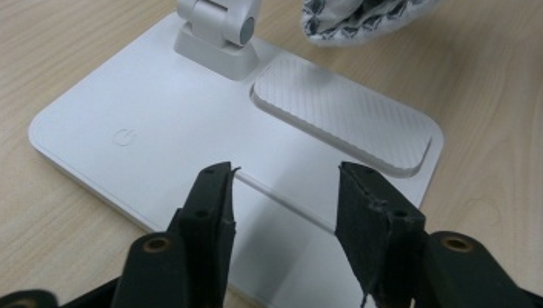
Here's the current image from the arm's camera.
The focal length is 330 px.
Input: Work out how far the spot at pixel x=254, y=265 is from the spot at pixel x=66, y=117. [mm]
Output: ~109 mm
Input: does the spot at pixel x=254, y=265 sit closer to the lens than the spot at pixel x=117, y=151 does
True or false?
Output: True.
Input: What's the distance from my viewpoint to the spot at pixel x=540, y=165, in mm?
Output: Maybe 184 mm.
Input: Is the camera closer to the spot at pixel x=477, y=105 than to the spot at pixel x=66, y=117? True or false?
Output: False.
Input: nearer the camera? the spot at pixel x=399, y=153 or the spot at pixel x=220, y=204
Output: Going with the spot at pixel x=220, y=204.
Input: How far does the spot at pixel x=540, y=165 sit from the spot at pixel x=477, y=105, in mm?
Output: I get 47 mm.
